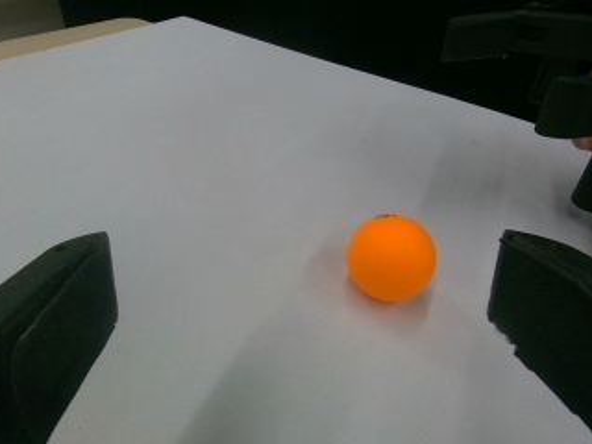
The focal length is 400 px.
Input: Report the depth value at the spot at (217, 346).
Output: About 16.6 cm
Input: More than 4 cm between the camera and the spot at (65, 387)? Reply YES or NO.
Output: YES
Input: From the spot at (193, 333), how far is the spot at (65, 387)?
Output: About 10.3 cm
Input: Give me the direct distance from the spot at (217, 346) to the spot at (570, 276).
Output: About 13.1 cm
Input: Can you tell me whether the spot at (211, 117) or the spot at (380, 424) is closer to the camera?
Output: The spot at (380, 424)
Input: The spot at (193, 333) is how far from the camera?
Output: About 16.8 cm
